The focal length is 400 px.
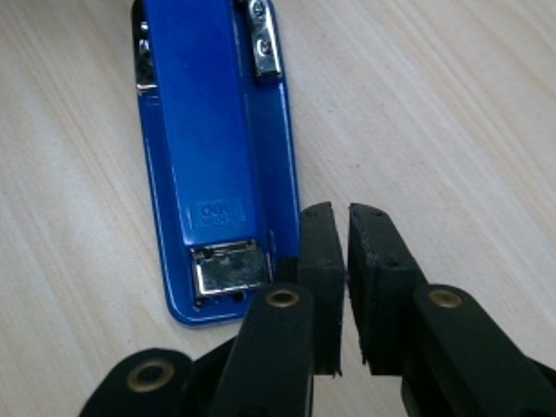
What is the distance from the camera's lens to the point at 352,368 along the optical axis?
0.137 m

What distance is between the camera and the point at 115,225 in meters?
0.151

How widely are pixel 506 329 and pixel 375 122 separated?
9.3 cm

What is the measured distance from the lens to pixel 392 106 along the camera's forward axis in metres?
0.161

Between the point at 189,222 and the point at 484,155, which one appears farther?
the point at 484,155

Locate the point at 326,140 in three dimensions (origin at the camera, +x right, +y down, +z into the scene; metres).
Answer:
(0.020, -0.027, 0.158)

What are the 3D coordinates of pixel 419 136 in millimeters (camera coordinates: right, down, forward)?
(58, -29, 157)

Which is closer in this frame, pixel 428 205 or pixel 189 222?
pixel 189 222

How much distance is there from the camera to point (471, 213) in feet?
0.490

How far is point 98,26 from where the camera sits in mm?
171

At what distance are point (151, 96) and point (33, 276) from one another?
7.8 centimetres

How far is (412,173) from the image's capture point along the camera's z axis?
15.4cm

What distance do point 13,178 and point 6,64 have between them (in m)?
0.050

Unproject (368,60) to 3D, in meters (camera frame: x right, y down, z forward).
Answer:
(0.039, -0.063, 0.166)

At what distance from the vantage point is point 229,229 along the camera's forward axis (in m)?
0.119

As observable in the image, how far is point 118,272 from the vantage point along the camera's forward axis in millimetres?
147

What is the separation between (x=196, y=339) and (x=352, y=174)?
8.4 centimetres

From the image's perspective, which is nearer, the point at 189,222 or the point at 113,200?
the point at 189,222

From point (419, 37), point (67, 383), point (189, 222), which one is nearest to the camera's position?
point (189, 222)

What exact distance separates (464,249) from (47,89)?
17.7 cm

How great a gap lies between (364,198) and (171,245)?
7.4 centimetres

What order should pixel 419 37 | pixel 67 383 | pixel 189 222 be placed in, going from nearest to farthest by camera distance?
pixel 189 222 → pixel 67 383 → pixel 419 37

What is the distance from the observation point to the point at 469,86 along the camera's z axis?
0.162m
